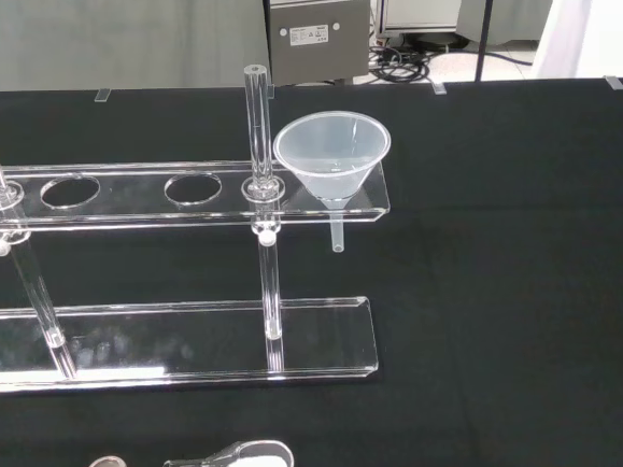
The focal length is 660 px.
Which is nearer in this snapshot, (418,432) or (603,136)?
(418,432)

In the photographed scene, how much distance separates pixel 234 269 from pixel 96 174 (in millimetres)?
222

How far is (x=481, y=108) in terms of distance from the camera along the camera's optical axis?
1002 mm

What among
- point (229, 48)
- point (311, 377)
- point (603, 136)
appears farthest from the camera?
point (229, 48)

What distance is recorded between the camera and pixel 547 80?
3.517 feet

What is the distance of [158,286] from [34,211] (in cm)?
21.0

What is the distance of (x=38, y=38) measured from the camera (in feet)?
5.950

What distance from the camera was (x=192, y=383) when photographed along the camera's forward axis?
0.605m

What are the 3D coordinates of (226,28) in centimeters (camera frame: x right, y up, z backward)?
(-23.7, 57.4, -184.9)

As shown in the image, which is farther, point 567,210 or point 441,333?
point 567,210

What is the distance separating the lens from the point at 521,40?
2.302m

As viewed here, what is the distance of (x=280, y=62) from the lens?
5.866 ft

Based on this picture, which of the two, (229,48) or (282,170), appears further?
(229,48)

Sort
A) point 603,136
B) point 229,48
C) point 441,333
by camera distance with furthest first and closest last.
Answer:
point 229,48, point 603,136, point 441,333

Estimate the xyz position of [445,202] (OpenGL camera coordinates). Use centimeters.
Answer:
(16.7, 3.8, -81.9)

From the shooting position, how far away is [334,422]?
1.880 ft

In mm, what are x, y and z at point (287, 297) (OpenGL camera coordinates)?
(-25, -68, -691)

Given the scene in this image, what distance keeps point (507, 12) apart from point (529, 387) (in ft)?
6.132

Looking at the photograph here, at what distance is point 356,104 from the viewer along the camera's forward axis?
1009mm

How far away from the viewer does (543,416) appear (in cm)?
58.0

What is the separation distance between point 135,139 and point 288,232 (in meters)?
0.300

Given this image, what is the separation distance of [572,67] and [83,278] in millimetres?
1228

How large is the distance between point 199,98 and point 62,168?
0.494 meters
